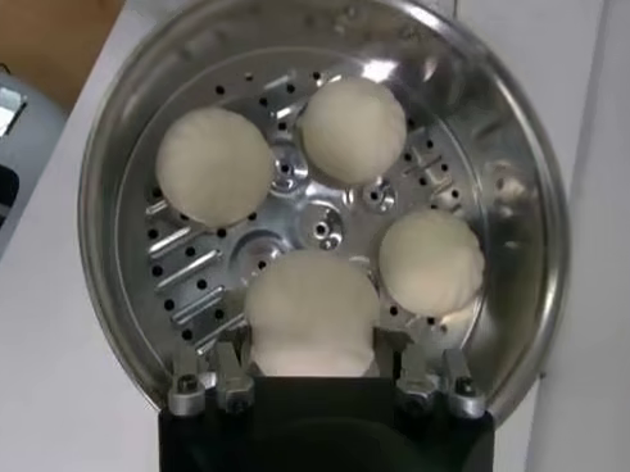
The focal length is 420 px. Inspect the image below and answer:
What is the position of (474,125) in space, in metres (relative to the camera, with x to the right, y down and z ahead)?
(0.122, -0.085, 0.330)

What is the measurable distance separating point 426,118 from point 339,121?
9.8 centimetres

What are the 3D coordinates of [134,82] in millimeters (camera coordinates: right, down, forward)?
(-101, -85, 227)

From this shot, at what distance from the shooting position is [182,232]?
0.279m

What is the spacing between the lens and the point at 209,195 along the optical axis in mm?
250

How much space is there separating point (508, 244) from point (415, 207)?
74mm

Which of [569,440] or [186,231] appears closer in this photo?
[186,231]

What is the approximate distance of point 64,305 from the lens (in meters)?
0.383

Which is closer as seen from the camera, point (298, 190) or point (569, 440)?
point (298, 190)

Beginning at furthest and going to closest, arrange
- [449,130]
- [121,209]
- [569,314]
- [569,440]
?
1. [569,314]
2. [569,440]
3. [449,130]
4. [121,209]

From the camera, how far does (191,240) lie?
280 millimetres

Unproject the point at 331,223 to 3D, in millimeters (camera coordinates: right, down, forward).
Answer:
(12, -9, 313)

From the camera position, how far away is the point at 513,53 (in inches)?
23.15

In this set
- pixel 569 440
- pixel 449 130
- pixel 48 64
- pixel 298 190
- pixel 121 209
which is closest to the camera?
pixel 121 209

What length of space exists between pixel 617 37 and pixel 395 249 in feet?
1.867

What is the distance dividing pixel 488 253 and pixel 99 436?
37.8 cm

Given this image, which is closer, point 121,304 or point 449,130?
point 121,304

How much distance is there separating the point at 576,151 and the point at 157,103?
1.843 feet

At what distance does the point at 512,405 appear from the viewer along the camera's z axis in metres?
0.261

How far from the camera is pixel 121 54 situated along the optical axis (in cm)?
43.9

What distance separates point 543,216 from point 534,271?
0.038 meters

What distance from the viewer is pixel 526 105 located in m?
0.293

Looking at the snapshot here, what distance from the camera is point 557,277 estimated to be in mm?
278
